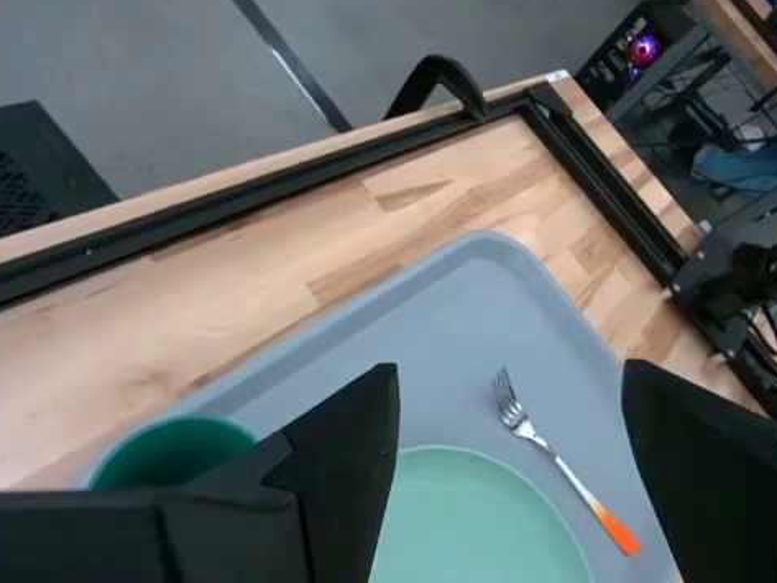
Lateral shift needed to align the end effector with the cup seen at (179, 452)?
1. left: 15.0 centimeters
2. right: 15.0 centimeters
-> 1
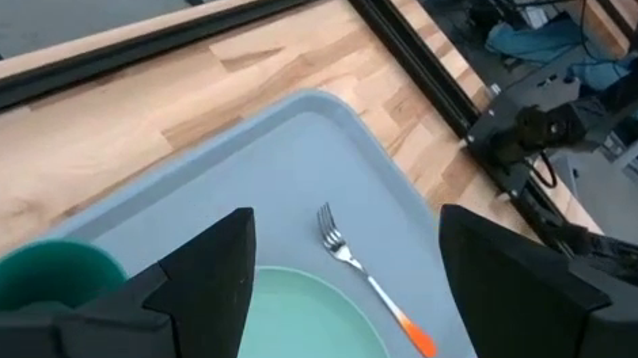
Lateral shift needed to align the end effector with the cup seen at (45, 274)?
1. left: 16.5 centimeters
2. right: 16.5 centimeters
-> 1
